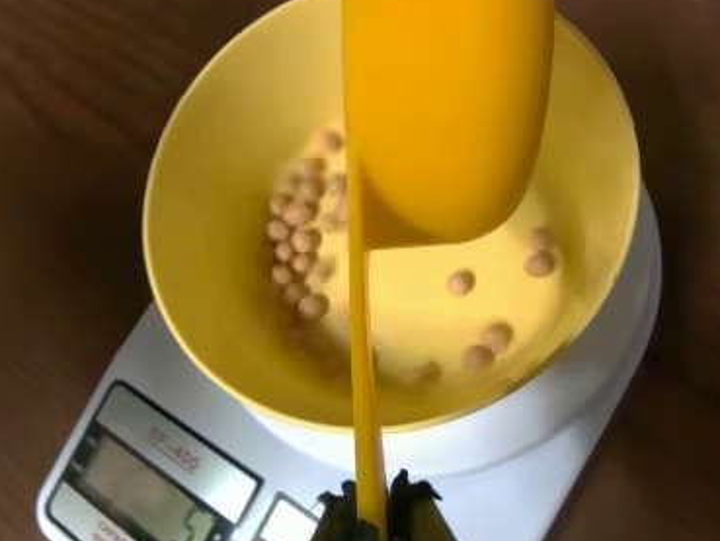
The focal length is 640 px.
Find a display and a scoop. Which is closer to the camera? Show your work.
Display: pixel (121, 479), depth: about 21.4 cm
Scoop: pixel (447, 40), depth: about 10.3 cm
Comparison: 10.3 < 21.4
Answer: scoop
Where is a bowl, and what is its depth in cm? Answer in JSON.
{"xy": [260, 100], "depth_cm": 18.1}
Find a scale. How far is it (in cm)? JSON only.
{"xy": [186, 481], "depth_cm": 20.7}
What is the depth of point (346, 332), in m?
0.18
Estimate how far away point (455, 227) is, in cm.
12.2
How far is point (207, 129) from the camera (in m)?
0.17
